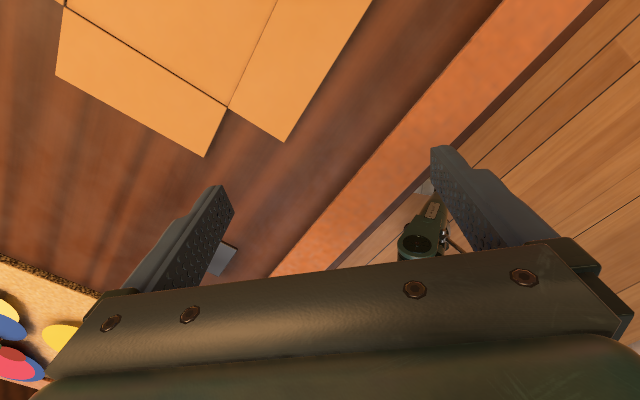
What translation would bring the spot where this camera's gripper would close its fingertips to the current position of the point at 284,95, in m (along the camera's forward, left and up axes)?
(0.096, 0.034, 0.083)

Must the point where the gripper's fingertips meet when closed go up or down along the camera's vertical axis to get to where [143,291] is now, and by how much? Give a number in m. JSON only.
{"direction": "down", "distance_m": 0.040}

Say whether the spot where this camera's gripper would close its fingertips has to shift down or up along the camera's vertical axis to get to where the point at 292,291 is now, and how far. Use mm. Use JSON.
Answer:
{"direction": "down", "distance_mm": 30}

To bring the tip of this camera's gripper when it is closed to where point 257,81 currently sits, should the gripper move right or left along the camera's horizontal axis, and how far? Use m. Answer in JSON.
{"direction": "left", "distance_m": 0.057}

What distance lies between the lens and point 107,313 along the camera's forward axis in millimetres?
70

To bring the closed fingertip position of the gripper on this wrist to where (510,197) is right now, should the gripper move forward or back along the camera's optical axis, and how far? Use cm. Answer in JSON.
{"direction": "back", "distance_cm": 5.8}

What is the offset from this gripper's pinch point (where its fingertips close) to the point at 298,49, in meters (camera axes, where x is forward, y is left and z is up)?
(0.077, 0.020, 0.114)

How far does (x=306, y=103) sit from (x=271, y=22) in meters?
0.067

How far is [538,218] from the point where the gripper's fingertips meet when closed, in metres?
0.094

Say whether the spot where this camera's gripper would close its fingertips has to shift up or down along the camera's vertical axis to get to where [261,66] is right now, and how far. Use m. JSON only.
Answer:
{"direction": "up", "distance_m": 0.104}

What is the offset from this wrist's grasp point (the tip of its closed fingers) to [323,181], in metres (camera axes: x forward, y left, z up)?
(0.145, -0.001, 0.010)

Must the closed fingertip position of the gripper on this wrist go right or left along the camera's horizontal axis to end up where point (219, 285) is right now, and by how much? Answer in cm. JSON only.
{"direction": "left", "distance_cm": 2.8}

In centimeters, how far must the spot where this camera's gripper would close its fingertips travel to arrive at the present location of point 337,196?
13.7

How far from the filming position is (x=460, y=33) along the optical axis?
223 mm

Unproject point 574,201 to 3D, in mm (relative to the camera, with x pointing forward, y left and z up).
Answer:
(1181, -1075, -6)

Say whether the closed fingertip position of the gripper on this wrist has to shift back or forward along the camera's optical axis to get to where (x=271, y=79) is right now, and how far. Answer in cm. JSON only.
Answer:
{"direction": "forward", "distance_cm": 8.9}

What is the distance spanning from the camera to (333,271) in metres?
0.066

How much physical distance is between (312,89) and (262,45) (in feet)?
0.173

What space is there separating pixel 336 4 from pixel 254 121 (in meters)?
0.116

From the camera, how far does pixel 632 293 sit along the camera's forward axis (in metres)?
1.452
